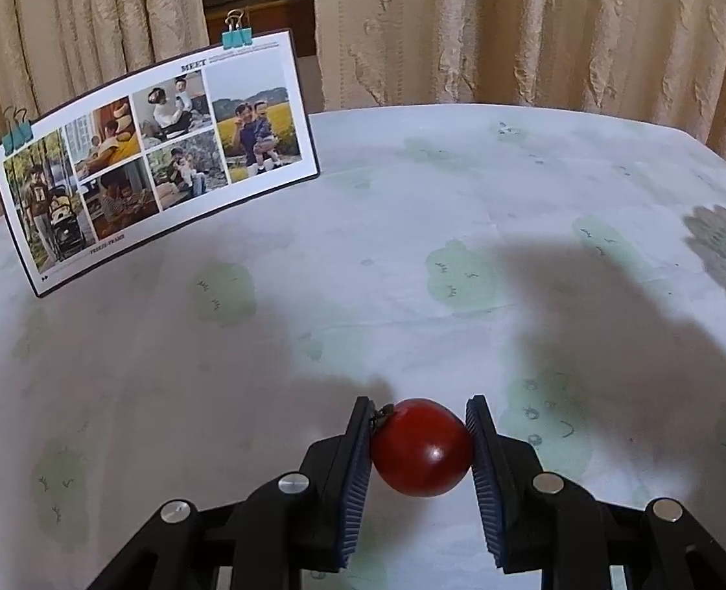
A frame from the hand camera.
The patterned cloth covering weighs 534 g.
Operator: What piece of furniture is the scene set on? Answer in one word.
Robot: Table
Operator: How far does the camera sit from the white tablecloth at (x=425, y=242) in millimeters? Tell me briefly.
Robot: Roughly 268 mm.
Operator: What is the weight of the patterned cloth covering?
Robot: 534 g
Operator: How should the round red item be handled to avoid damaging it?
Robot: Use a gentle, even grip so that it isn't squashed.
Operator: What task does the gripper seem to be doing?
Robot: It seems to be picking up or moving a small tomato.
Operator: Need depth of the photo card at (x=159, y=151) from the camera. (Unit: millimeters) Tell me briefly.
Robot: It's 284 mm away.
Operator: I need to know which is nearer the camera, the dark red round fruit at (x=422, y=449) or the spot at pixel (x=152, y=205). Use a full sentence.
Robot: The dark red round fruit at (x=422, y=449) is closer to the camera.
